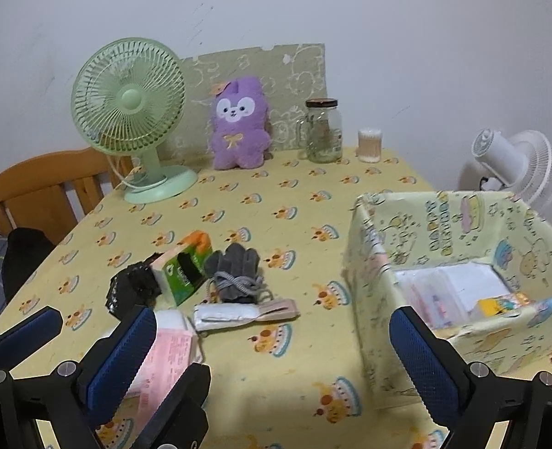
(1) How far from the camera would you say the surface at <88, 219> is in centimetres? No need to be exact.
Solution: 49
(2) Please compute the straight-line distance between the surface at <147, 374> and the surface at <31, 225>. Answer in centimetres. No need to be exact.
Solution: 106
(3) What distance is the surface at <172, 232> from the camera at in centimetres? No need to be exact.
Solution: 42
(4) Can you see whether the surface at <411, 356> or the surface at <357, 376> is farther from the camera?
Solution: surface at <357, 376>
